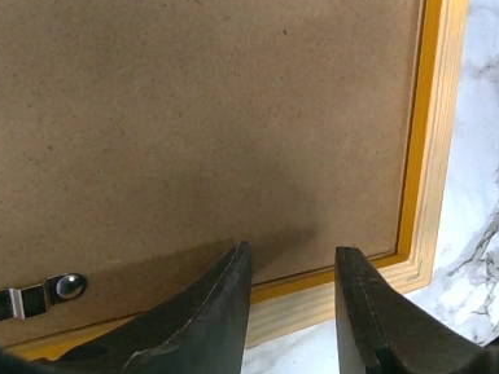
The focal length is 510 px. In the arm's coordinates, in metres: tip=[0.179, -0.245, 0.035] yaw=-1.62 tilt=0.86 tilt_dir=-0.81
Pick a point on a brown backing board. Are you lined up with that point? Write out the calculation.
Brown backing board: at (156, 73)
Going straight down, the gripper lands at: (270, 246)
Error right in the picture: about -0.033 m
Error up in the picture: about 0.054 m
Picture right, in the arm's axes = (cos(yaw), sin(yaw)) = (cos(-1.62), sin(-1.62)) = (-0.049, -0.999)
Picture up, in the arm's axes = (-sin(yaw), cos(yaw)) = (0.999, -0.049)
Move = error right * picture right + error up * picture up = -0.033 * (-0.049, -0.999) + 0.054 * (0.999, -0.049) = (0.056, 0.030) m
New position = tip + move = (0.179, -0.245) + (0.056, 0.030) = (0.235, -0.215) m
Distance to move = sqrt(0.056^2 + 0.030^2) = 0.064 m
Lined up (within 0.02 m)? 0.064 >= 0.02, so no
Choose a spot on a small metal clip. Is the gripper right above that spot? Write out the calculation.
Small metal clip: at (9, 303)
Going straight down, the gripper lands at: (270, 246)
Error right in the picture: about -0.071 m
Error up in the picture: about 0.004 m
Picture right, in the arm's axes = (cos(yaw), sin(yaw)) = (cos(-1.62), sin(-1.62)) = (-0.049, -0.999)
Picture up, in the arm's axes = (-sin(yaw), cos(yaw)) = (0.999, -0.049)
Move = error right * picture right + error up * picture up = -0.071 * (-0.049, -0.999) + 0.004 * (0.999, -0.049) = (0.007, 0.071) m
New position = tip + move = (0.179, -0.245) + (0.007, 0.071) = (0.186, -0.174) m
Distance to move = sqrt(0.007^2 + 0.071^2) = 0.071 m
Lined up (within 0.02 m)? 0.071 >= 0.02, so no
